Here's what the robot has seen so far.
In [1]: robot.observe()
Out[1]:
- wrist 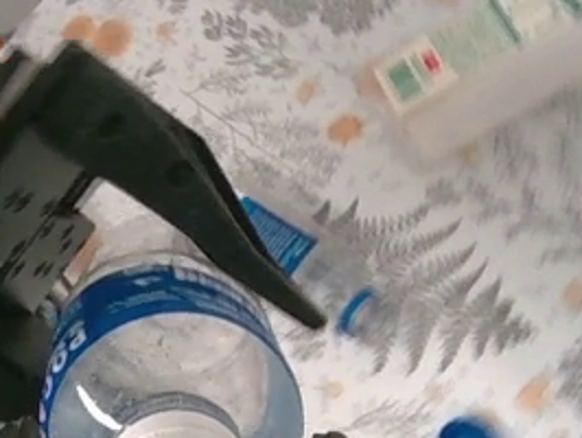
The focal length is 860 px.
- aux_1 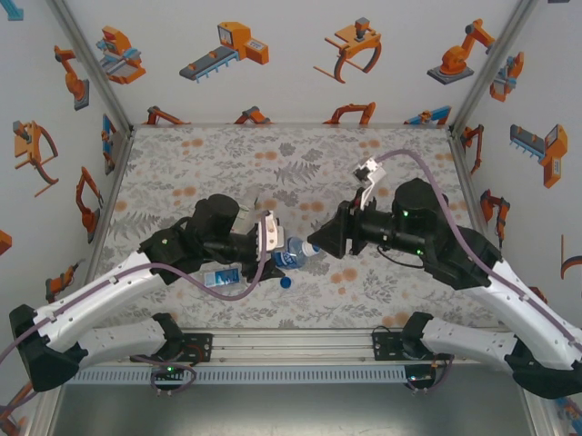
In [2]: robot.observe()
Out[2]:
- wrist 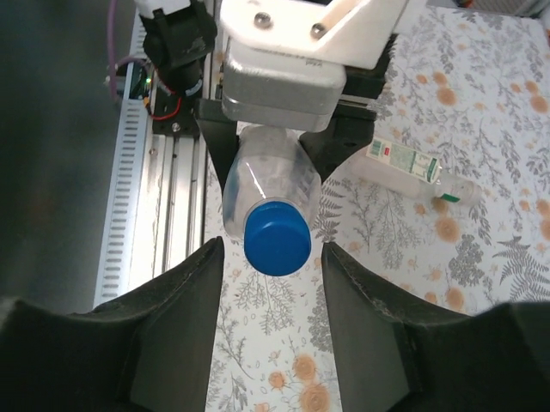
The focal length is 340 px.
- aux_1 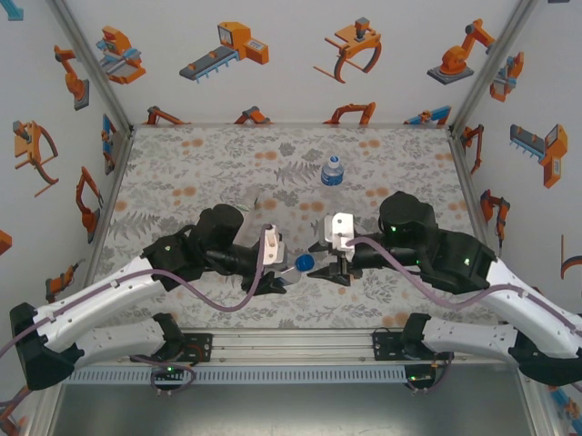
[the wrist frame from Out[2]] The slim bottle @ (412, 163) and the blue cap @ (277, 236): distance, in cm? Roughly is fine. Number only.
41
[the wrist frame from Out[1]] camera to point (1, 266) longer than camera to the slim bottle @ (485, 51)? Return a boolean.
false
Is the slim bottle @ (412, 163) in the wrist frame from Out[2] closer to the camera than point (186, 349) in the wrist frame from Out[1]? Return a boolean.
false
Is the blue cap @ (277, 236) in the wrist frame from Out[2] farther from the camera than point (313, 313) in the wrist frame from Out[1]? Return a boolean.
false
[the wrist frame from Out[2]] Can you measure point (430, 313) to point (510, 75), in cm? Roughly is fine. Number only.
80
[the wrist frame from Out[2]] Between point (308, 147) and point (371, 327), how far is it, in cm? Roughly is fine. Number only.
16
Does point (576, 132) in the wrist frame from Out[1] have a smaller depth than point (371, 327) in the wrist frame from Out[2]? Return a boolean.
false
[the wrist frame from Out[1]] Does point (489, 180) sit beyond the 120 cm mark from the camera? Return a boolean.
false
